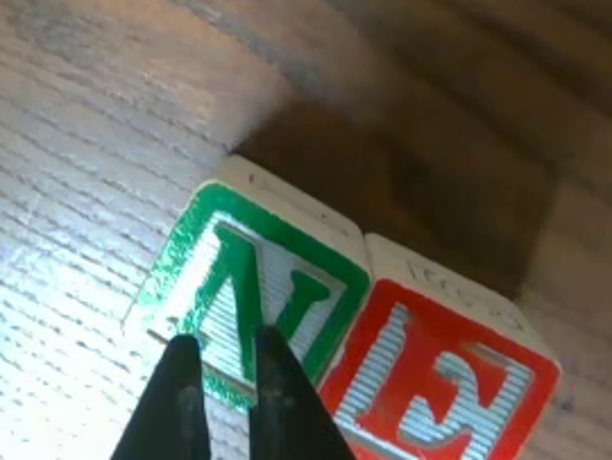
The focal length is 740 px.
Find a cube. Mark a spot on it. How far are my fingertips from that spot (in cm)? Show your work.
Where the fingertips would meet: at (204, 395), depth ≈ 9.5 cm
Cube: at (443, 379), depth ≈ 10.8 cm
Forward = object depth − fingertip depth = 10.8 − 9.5 = 1.3 cm
Right of the fingertips ≈ 3.5 cm
Down from the fingertips ≈ 0.3 cm
Distance = √(forward² + right² + down²) = √(1.3² + 3.5² + 0.3²) = 3.7 cm
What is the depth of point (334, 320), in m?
0.109
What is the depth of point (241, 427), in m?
0.144
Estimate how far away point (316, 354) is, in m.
0.109
